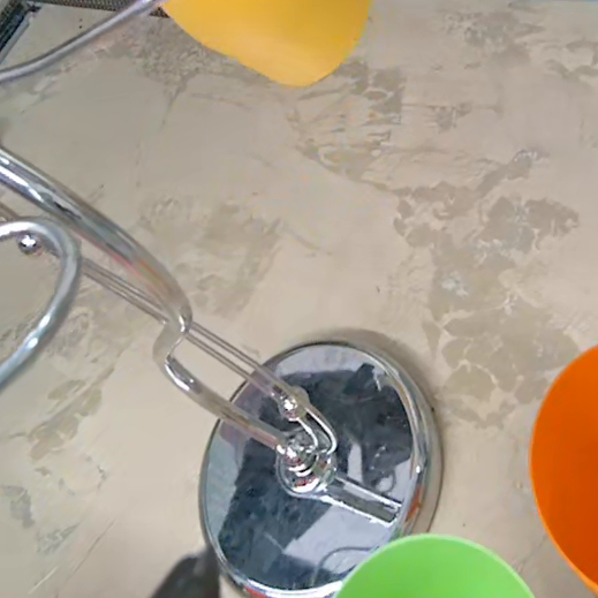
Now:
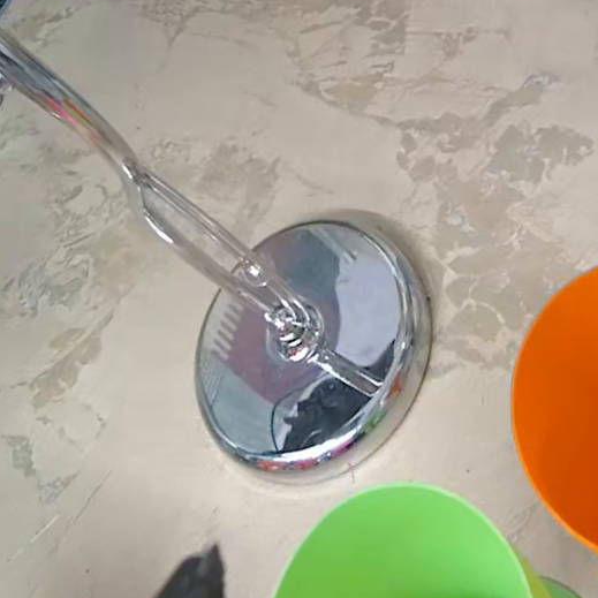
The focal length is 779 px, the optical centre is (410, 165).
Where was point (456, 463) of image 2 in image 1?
[455, 517]
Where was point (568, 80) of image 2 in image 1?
[555, 156]
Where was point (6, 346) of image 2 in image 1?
[3, 396]
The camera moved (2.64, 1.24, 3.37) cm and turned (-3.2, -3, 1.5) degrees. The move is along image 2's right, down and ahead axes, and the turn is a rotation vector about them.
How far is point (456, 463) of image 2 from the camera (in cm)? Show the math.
Same point in image 1: (455, 517)
Lens distortion: small, but non-square pixels can throw off triangulation
Depth by eye ≈ 39.8 cm
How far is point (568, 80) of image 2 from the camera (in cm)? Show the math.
Same point in image 1: (555, 156)
Lens distortion: small
Without the rotation = (555, 156) rotated by (3.2, 3, -1.5) degrees = (597, 108)
Parallax in x = 597 − 568 = 29 px
Pixels from centre = 597 − 410 = 187 px
Depth = (focal length × move right − pixels from centre × move ahead) / parallax = (779 × 2.64 − 187 × 3.37) / 29 = (2056.56 − 630.19) / 29 = 1426.37 / 29 = 49.2 cm
